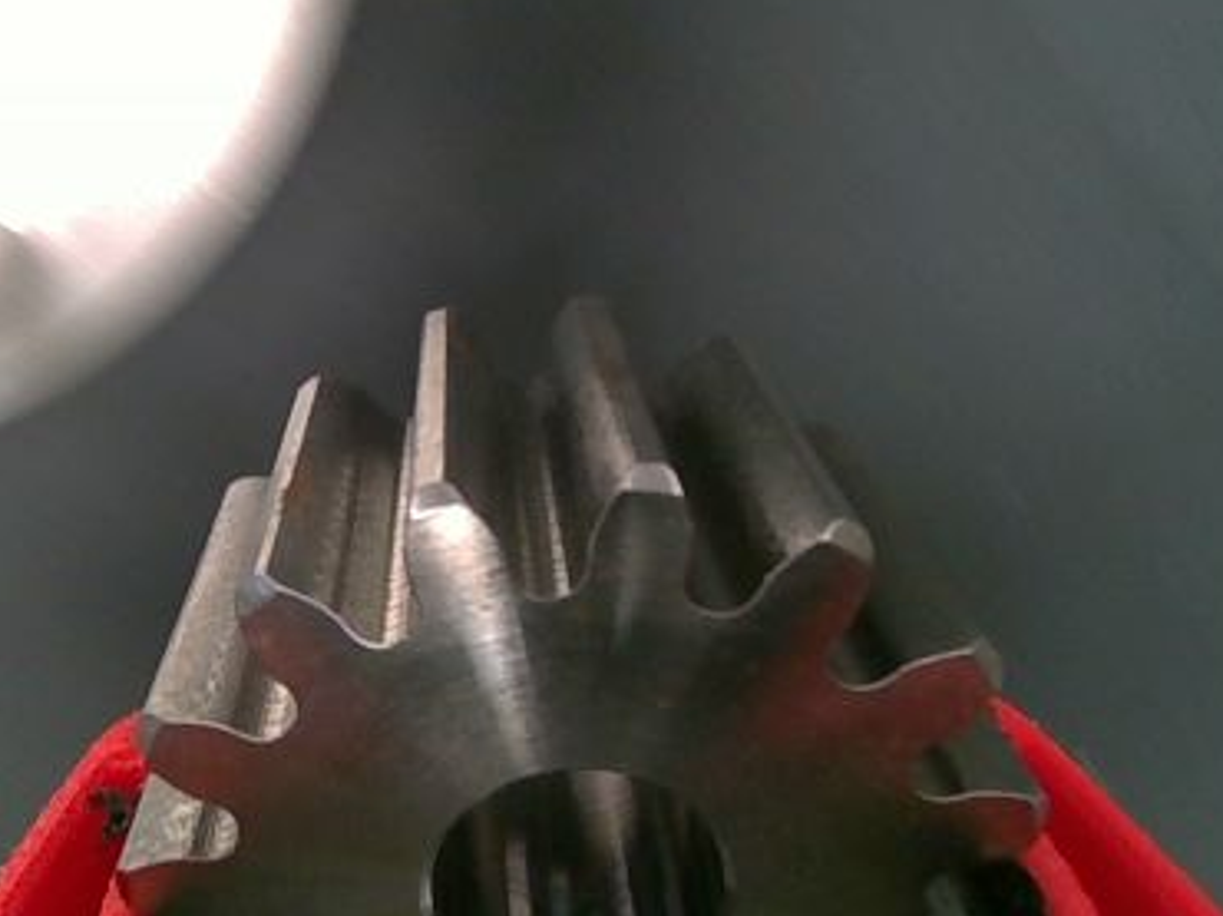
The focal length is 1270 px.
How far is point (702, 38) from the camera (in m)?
0.132
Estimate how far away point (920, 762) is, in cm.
6.9
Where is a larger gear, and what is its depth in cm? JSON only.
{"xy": [533, 762], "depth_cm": 6.7}
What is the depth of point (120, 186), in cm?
12.6
